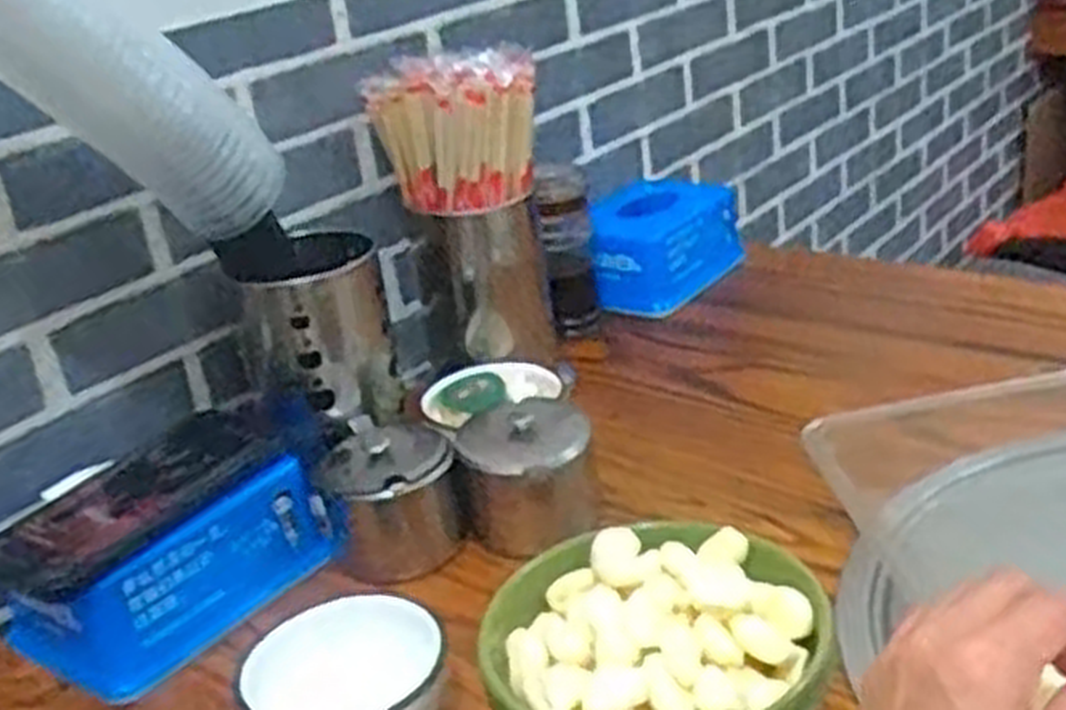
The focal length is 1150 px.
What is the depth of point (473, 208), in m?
0.796
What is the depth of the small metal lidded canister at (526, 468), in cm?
70.4
